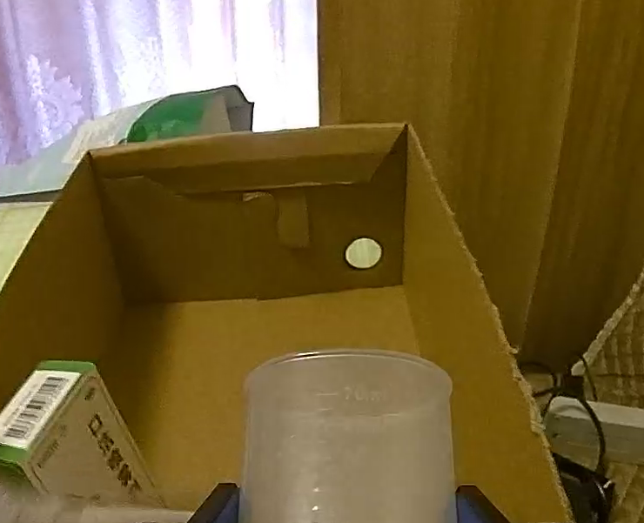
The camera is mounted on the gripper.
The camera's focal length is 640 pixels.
Operator: Report the depth value at the spot at 108,63.
(A) 146.4 cm
(B) 404.5 cm
(C) 243.3 cm
(D) 672.3 cm
Robot: A
Operator: Give me the depth of the spot at 493,164.
(A) 77.8 cm
(B) 44.9 cm
(C) 26.0 cm
Robot: A
Operator: Okay, the spot at 125,205 versus the spot at 243,53: which one's closer to the camera?
(A) the spot at 125,205
(B) the spot at 243,53
Robot: A
Operator: Estimate depth: the spot at 360,292.
(A) 46.7 cm
(B) 27.0 cm
Robot: A
Operator: If I'm looking through this camera, how far away is the spot at 57,100?
(A) 94.4 cm
(B) 147.4 cm
Robot: B
Operator: What's the depth of the spot at 98,258 in this frame?
(A) 29.3 cm
(B) 21.0 cm
(C) 41.1 cm
(D) 57.5 cm
Robot: C
Operator: How far from the spot at 360,292 is the spot at 108,63?
(A) 57.2 cm
(B) 124.1 cm
Robot: B
